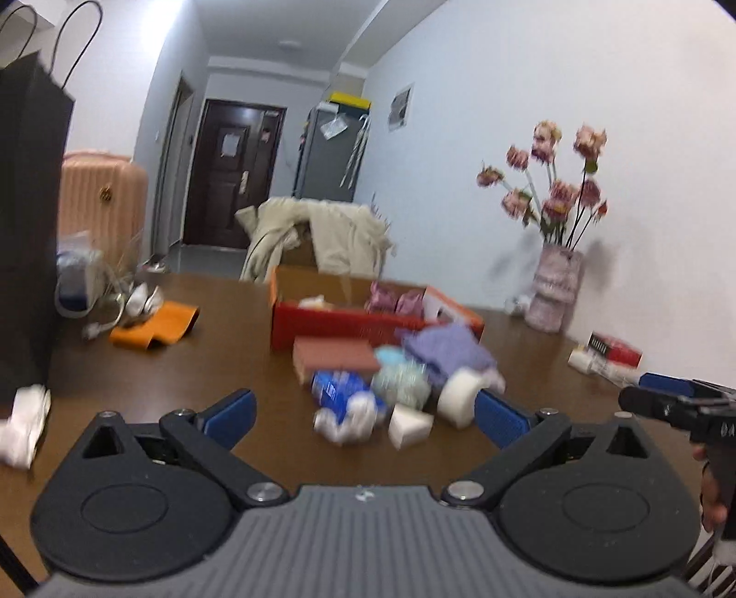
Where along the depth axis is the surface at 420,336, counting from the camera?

437 millimeters or so.

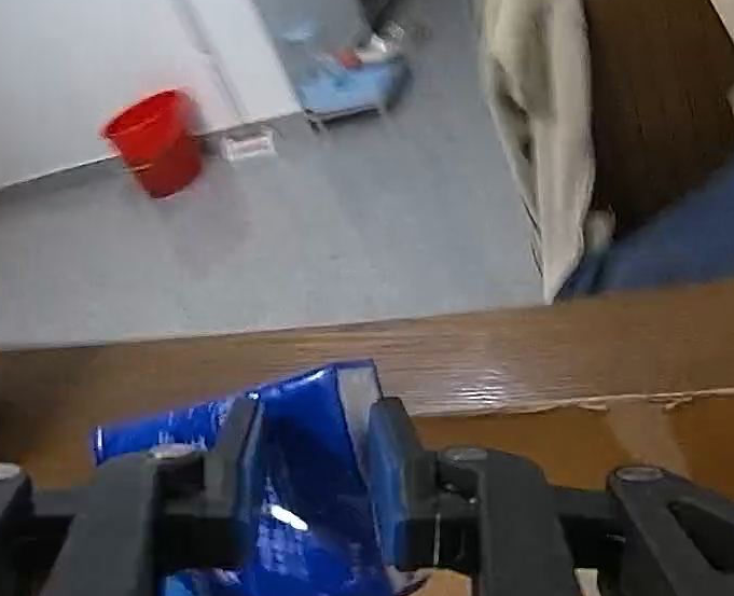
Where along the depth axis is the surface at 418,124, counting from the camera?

2535 millimeters or so.

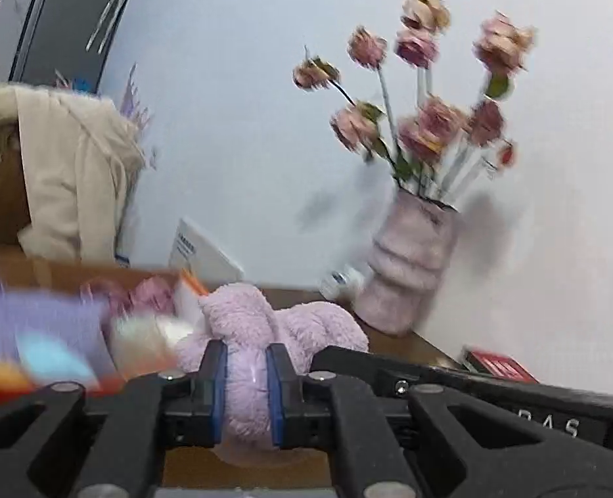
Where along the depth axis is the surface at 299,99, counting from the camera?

1254 millimeters or so.

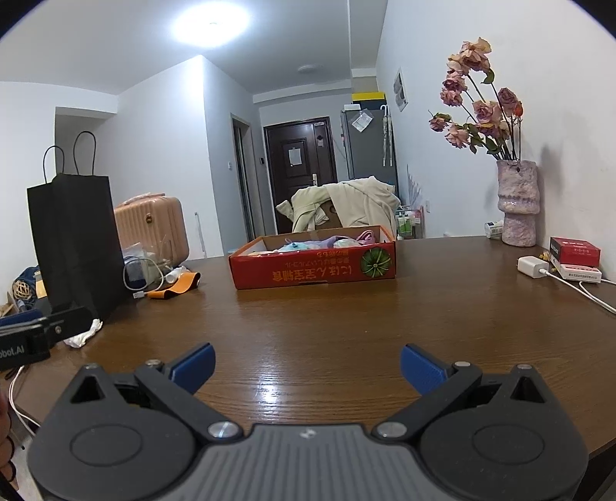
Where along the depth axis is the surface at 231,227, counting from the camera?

3393 millimeters or so.

